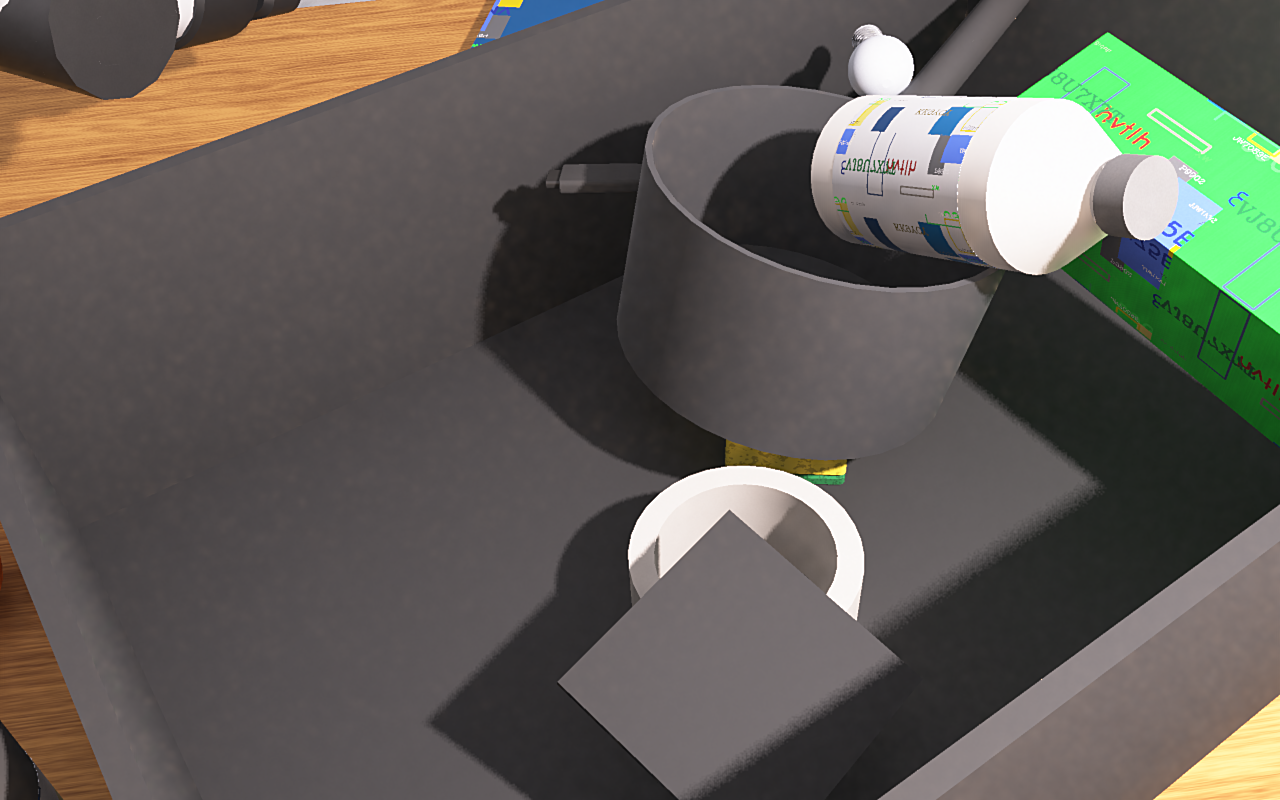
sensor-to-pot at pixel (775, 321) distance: 492 mm.
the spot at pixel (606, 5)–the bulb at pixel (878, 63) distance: 140 mm.
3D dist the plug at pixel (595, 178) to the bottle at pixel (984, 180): 192 mm.
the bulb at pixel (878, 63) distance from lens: 613 mm.
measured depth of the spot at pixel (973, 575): 550 mm.
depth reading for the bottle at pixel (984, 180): 456 mm.
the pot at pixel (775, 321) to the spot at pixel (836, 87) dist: 288 mm.
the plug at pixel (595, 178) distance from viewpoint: 574 mm.
